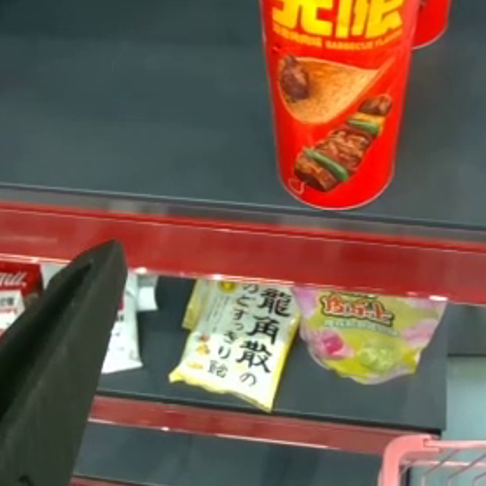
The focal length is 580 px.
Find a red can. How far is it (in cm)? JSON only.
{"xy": [338, 7], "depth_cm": 19.3}
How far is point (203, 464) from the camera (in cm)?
104.2
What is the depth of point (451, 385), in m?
1.214
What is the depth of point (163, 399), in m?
0.705
